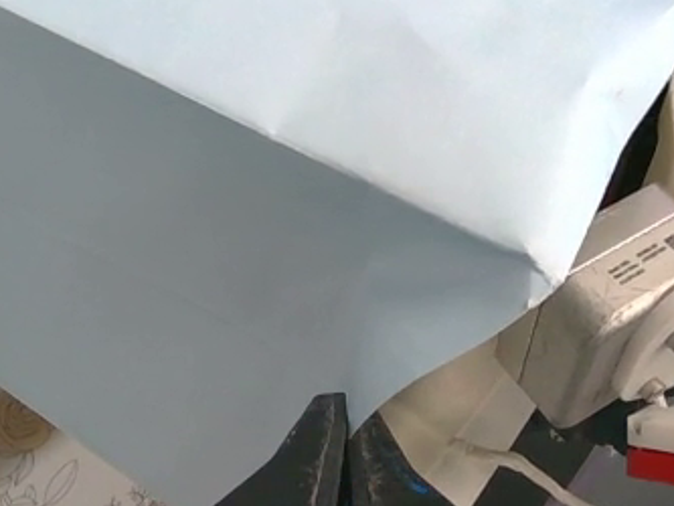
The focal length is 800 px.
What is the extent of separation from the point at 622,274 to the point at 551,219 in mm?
38

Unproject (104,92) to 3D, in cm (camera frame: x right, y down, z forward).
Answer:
(-4.2, -2.9, 14.8)

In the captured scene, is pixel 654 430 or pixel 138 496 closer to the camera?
pixel 654 430

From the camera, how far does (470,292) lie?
0.121 m

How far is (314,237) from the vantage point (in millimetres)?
134

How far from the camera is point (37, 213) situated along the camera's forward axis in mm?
168

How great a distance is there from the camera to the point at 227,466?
0.162 metres

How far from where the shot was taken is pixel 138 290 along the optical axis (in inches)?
6.32

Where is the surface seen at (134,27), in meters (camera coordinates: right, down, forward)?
(-0.036, -0.040, 0.147)

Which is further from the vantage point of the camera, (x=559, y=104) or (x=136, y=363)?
(x=136, y=363)

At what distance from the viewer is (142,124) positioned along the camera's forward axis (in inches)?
5.74

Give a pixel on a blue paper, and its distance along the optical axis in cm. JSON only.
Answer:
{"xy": [227, 94], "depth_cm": 13.7}

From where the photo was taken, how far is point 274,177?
13.5 cm

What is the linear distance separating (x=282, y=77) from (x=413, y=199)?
0.107ft

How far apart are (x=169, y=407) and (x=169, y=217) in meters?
0.044

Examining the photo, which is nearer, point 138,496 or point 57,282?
point 57,282

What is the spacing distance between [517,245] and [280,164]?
4.2 cm

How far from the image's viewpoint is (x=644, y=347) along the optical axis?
5.87 inches
